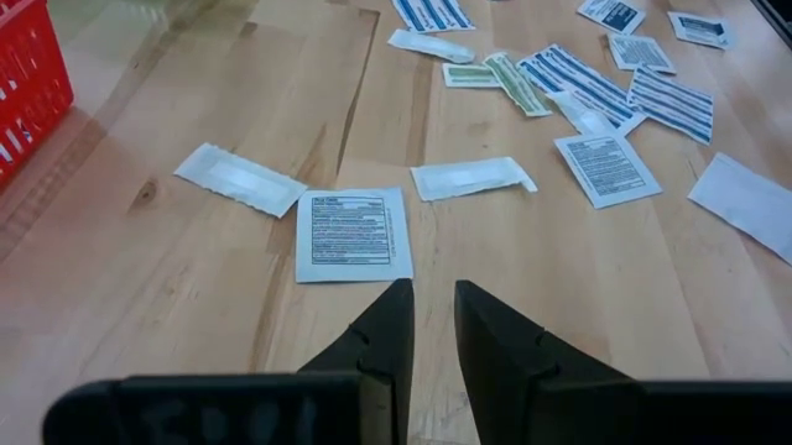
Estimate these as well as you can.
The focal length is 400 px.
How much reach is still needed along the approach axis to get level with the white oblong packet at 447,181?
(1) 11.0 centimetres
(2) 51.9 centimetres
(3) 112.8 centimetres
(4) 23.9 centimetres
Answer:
1
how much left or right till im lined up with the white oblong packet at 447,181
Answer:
1.5 centimetres to the right
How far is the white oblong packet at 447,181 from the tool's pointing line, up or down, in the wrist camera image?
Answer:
0.5 centimetres up
